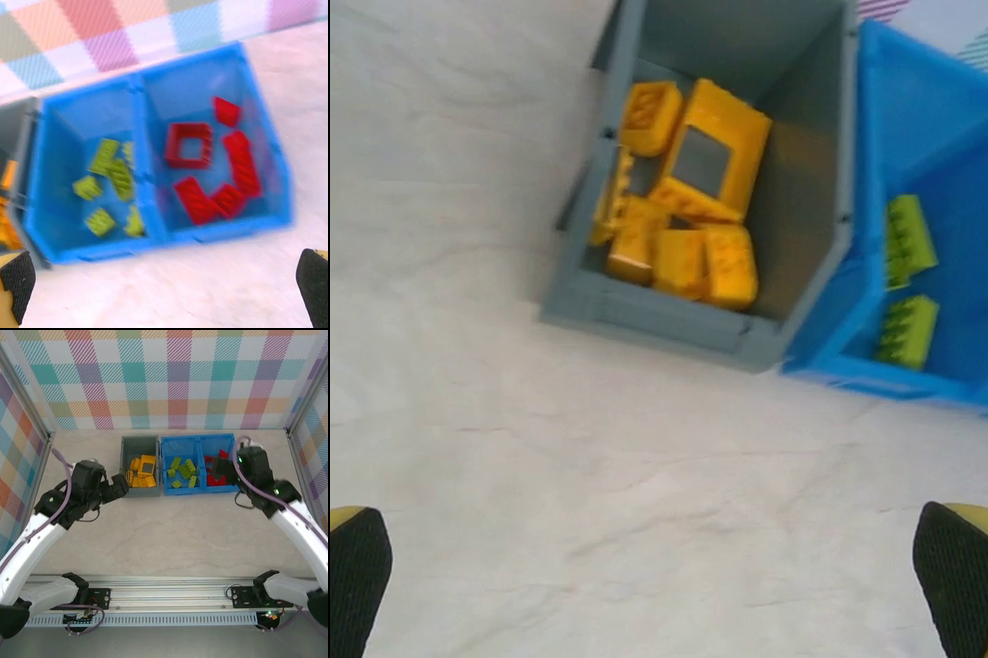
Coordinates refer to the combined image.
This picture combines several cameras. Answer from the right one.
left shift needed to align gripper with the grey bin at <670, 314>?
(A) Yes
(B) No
(B)

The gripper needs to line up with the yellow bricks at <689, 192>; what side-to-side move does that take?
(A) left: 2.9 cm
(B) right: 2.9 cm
(B)

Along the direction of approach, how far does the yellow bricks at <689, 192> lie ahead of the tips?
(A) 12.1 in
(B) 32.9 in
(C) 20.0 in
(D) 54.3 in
(A)

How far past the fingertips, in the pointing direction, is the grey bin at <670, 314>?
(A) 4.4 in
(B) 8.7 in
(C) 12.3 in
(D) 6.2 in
(B)

